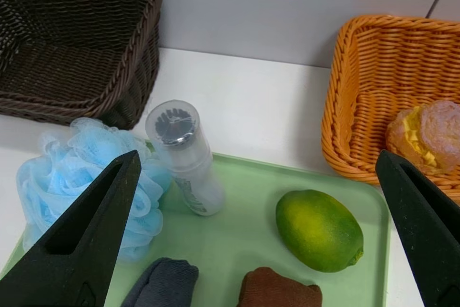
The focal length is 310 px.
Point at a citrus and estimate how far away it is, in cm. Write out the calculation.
Position in the image: (318, 230)
Edge pixels: (283, 195), (353, 265)
Span in the image = √((353 - 283)² + (265 - 195)²) = 99 px
Physical span ≈ 8.7 cm
Depth = focal length · physical span / span in the image = 310 · 8.7 / 99 = 27.2 cm
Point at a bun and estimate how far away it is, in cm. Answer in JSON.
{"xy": [433, 135], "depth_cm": 28.3}
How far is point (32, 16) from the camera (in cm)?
44.9
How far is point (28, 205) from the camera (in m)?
0.257
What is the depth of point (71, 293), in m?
0.072
